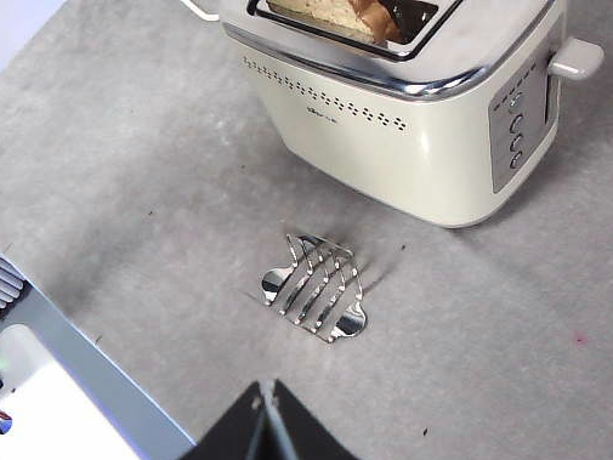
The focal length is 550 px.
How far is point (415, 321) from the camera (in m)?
0.455
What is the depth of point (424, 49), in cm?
33.8
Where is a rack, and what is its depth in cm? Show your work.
Position in the image: (317, 287)
Edges: (301, 325), (344, 248)
Size in the image = √((344 - 301)² + (325 - 248)²) = 88 px
Actual size ≈ 8.3 cm
Distance = focal length × actual size / size in the image = 550 × 8.3 / 88 = 51.9 cm
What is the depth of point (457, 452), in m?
0.402
